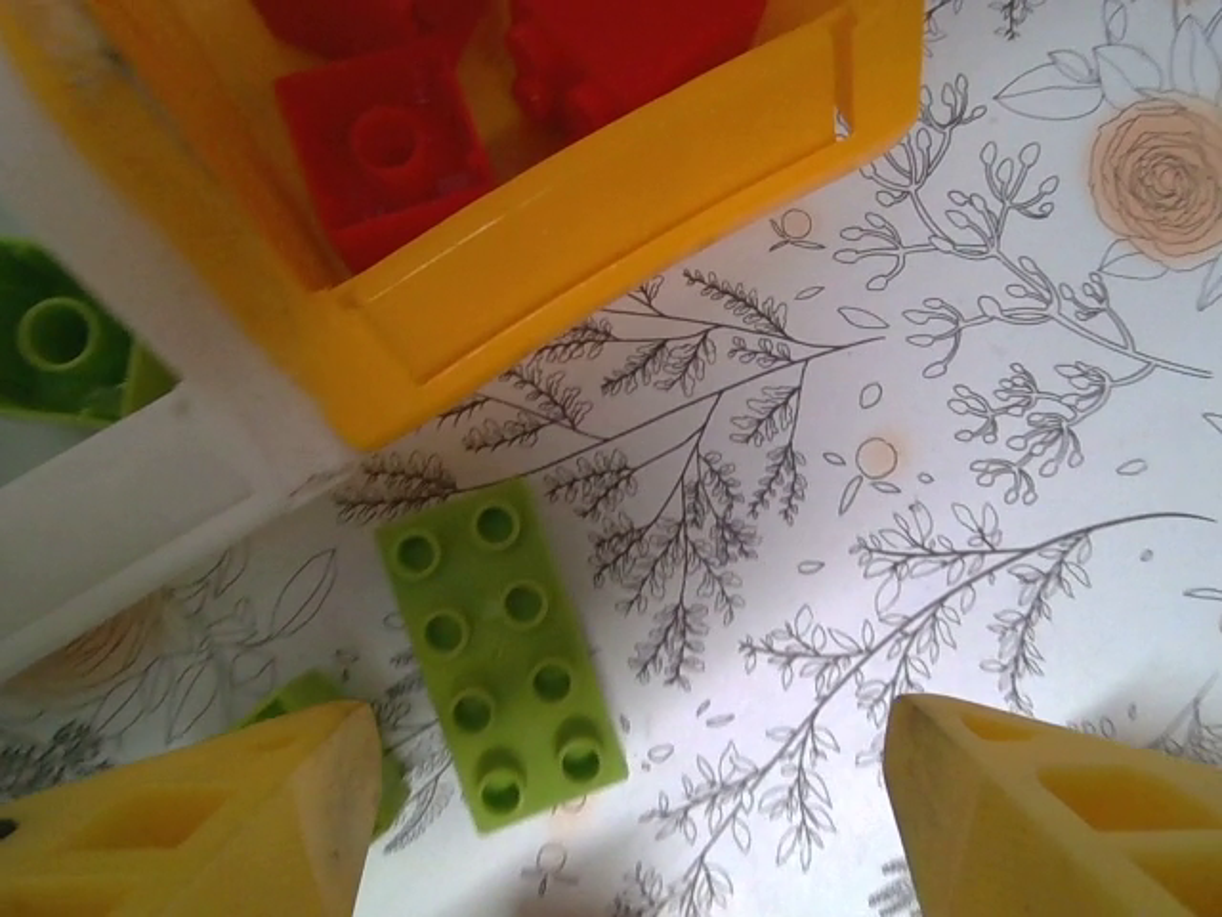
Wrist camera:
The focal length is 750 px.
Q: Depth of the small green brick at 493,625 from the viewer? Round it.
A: The camera is 15 centimetres from the small green brick at 493,625.
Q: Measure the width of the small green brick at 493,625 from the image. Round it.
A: Somewhere near 3 centimetres.
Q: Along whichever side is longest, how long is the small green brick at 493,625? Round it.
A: Estimated 6 centimetres.
